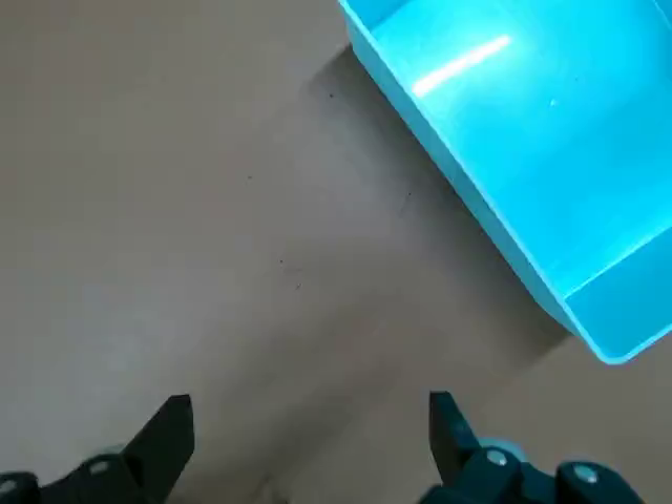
### is the spot at column 272, row 434 nearer to camera compared to the spot at column 608, row 79
(yes/no)
no

### does the spot at column 590, row 389 exceed 53 centimeters in distance from the camera
(yes/no)
no

### What depth does the camera see the spot at column 408, row 162 at?
approximately 36.5 centimeters

### Give me the range from the camera to the spot at column 9, row 158.
approximately 38.2 centimeters

### The spot at column 353, row 485: more than 82 centimeters from the lens or not? (yes/no)
no

### Say the depth of the spot at column 427, row 407.
approximately 39.3 centimeters

### need distance the spot at column 590, row 389 to the spot at column 353, row 485
approximately 24.9 centimeters

